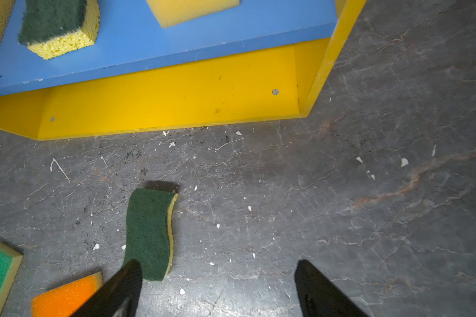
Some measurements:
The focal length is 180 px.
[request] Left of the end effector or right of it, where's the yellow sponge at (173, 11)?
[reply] left
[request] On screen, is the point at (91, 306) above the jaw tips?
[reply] no
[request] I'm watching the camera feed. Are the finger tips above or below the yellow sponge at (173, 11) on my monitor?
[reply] below
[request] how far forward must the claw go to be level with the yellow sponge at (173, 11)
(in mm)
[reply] 126mm
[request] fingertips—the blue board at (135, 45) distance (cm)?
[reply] 18.6cm
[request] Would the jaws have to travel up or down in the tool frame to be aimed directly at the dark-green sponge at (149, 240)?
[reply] down
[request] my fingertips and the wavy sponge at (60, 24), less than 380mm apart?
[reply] yes
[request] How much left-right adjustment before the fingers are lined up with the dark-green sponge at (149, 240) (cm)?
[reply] left by 9.3cm
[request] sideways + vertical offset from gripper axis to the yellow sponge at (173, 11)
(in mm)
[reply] left by 35mm, up by 124mm
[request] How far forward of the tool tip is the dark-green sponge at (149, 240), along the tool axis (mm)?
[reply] 120mm
